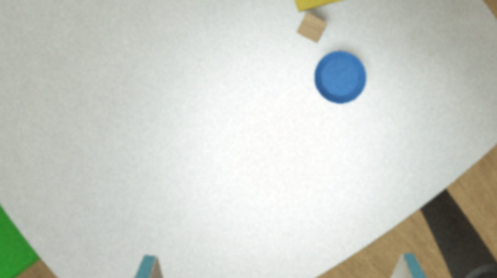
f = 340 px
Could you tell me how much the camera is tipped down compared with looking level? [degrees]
Around 70 deg.

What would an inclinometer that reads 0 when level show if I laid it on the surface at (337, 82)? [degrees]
Around 0 deg.

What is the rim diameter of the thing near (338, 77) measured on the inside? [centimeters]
Around 6.6 centimetres.

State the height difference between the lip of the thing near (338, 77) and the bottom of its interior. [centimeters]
Around 1.2 centimetres.

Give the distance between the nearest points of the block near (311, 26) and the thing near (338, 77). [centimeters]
Around 1.8 centimetres.

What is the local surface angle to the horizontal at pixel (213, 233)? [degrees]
Around 0 deg.

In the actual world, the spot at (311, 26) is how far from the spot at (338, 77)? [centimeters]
Around 7.9 centimetres.

